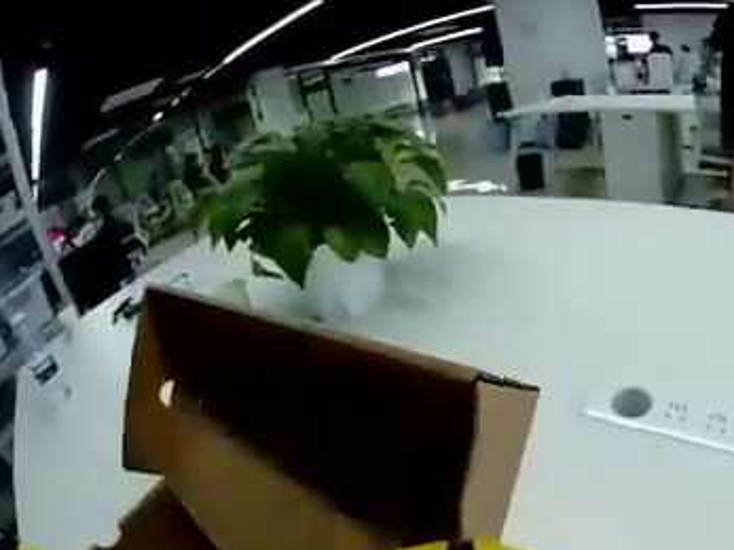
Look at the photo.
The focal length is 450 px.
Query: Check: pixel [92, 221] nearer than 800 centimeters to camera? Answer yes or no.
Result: Yes
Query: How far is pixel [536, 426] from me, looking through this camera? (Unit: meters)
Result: The camera is 0.370 meters from pixel [536, 426].
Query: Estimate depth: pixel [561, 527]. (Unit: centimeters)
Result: About 26.7 centimeters.
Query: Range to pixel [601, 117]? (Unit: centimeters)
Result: About 257.7 centimeters.
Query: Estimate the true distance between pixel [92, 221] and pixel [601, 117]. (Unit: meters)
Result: They're about 5.688 meters apart.
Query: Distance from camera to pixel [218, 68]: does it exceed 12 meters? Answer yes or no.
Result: No
